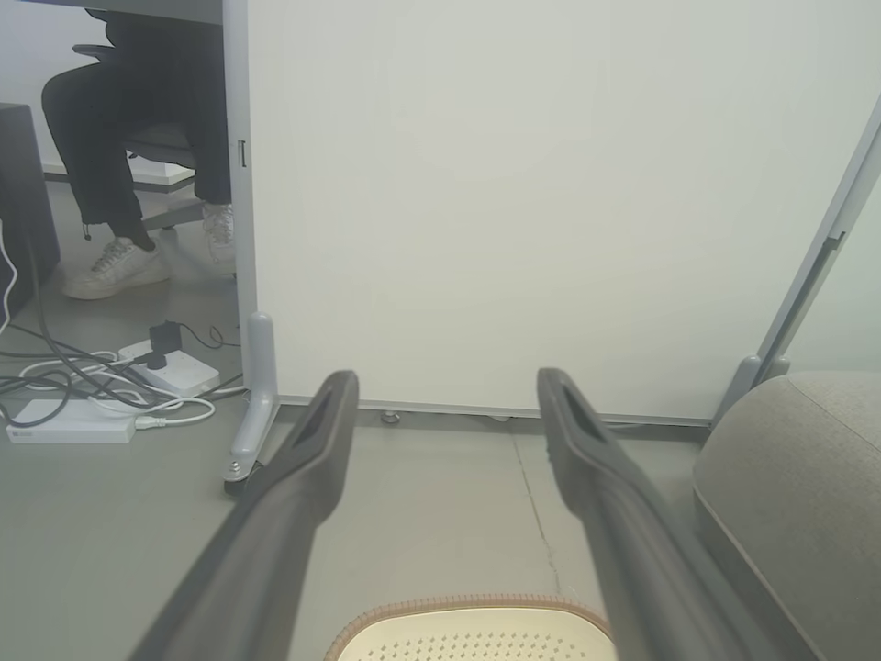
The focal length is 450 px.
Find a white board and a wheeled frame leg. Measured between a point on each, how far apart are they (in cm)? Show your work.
White board: pixel (547, 166), depth ≈ 66.3 cm
Wheeled frame leg: pixel (240, 466), depth ≈ 65.7 cm
Gap across the image ≈ 63.2 cm
Depth gap = 66.3 − 65.7 = 0.6 cm
Straight-line distance = √(gap across the image² + depth gap²) = √(63.2² + 0.6²) = 63.2 cm
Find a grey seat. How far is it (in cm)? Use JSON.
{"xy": [877, 547], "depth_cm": 41.7}
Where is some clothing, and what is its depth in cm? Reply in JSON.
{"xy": [159, 84], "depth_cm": 104.0}
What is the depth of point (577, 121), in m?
0.636
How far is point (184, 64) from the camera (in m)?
1.026
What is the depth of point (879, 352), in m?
0.916
